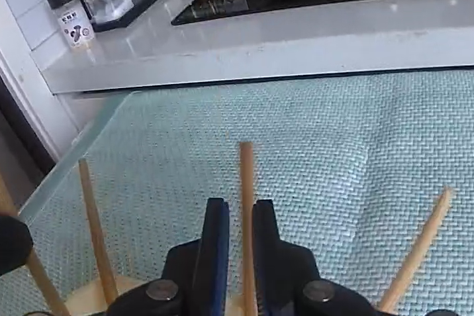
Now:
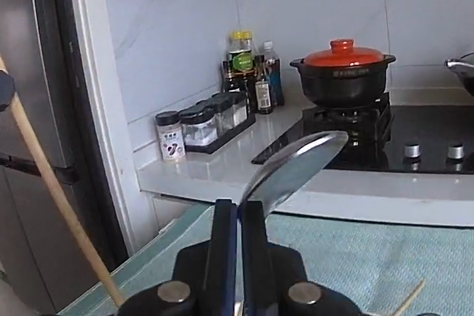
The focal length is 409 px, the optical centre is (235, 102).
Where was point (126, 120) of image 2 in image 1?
[13, 16]
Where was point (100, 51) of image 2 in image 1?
out of view
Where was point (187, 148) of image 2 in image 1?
[97, 27]
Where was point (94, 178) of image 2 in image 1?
[0, 96]
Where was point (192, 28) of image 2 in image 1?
out of view
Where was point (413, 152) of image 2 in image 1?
out of view
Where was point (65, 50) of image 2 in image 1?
out of view
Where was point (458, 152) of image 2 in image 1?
out of view
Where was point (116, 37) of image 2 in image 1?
out of view
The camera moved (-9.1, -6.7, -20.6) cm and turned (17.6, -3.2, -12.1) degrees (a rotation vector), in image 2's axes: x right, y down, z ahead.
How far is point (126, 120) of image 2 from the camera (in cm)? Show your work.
Same point in image 1: (13, 16)
Lens distortion: too large to triangulate
Depth ≈ 88.1 cm
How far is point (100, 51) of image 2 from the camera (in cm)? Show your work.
Same point in image 1: out of view, so can't triangulate
Depth ≈ 81.0 cm
